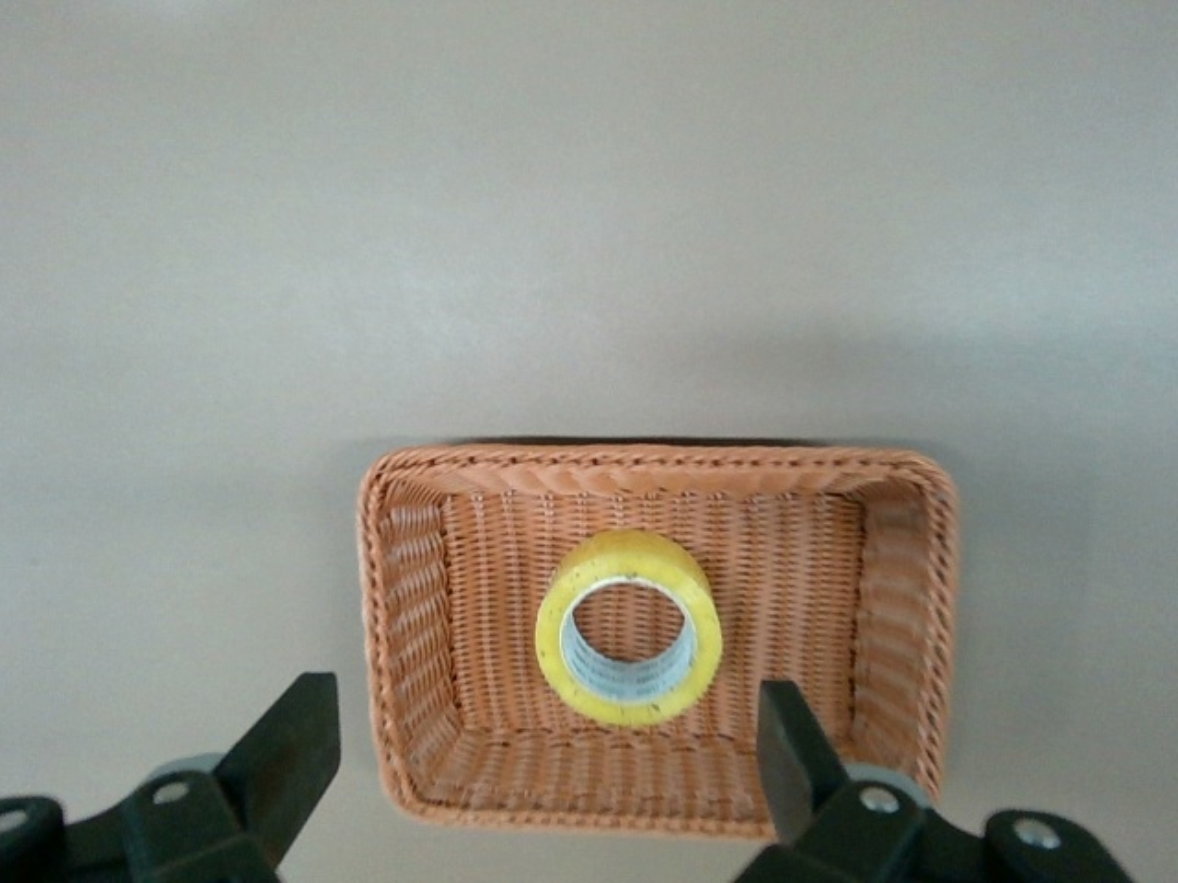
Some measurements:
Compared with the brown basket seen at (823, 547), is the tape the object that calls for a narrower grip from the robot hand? yes
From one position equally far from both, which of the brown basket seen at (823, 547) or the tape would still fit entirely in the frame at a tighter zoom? the tape
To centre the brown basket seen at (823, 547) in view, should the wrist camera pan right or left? right
